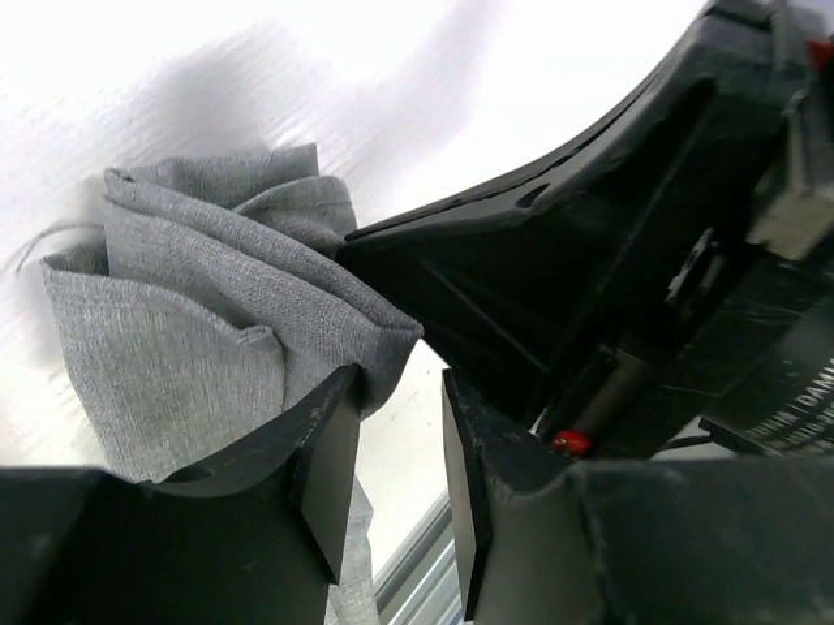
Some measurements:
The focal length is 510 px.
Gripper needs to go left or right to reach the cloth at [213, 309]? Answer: left
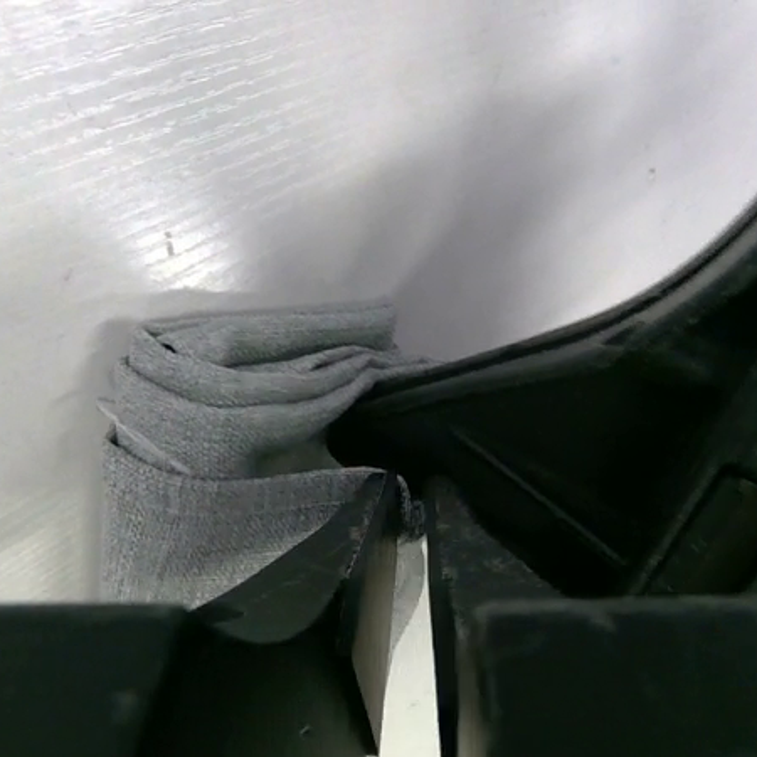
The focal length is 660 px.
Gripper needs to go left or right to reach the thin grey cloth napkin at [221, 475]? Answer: left
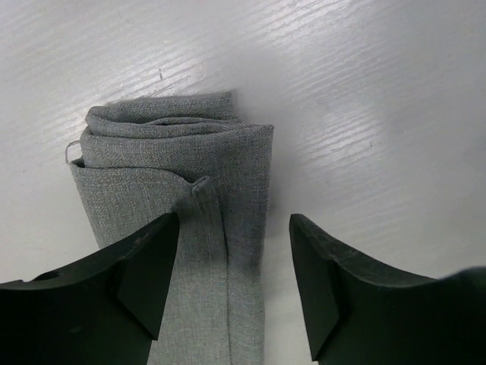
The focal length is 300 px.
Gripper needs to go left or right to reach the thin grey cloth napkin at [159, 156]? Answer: left
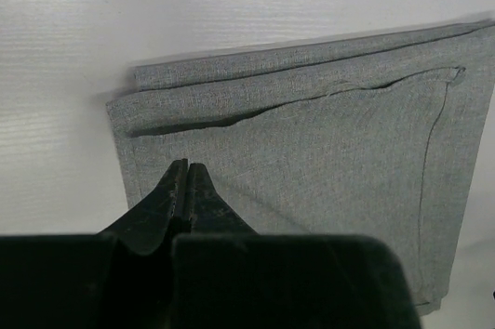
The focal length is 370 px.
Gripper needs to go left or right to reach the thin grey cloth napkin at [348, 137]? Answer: right
